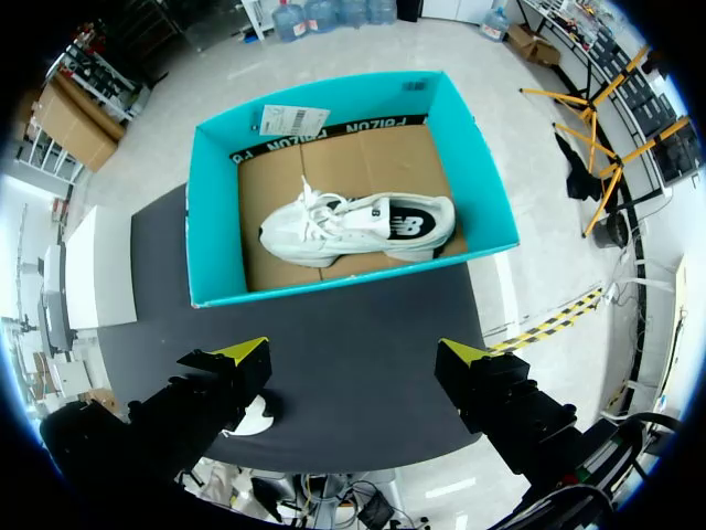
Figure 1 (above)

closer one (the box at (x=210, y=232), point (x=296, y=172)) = box at (x=210, y=232)
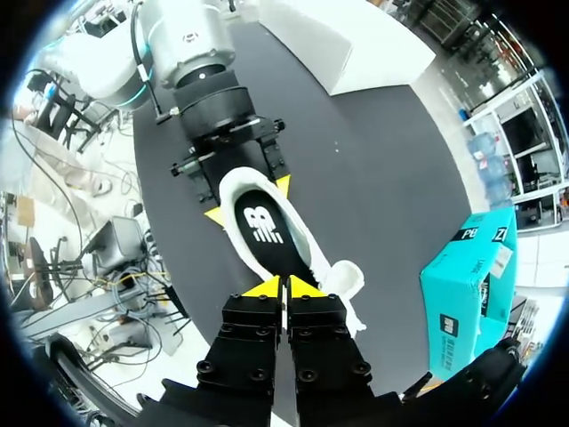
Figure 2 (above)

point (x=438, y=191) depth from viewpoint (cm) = 32.5
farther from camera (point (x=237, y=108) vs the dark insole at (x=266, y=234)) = dark insole at (x=266, y=234)
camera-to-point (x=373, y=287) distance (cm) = 28.3
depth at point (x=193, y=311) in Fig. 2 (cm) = 25.1
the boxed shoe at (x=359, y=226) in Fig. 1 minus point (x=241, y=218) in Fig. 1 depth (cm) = -11.7
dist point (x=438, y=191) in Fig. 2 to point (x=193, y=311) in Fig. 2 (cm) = 55.1
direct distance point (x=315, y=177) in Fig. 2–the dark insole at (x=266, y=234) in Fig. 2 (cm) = 12.4
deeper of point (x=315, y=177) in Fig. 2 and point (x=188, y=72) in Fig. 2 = point (x=315, y=177) in Fig. 2
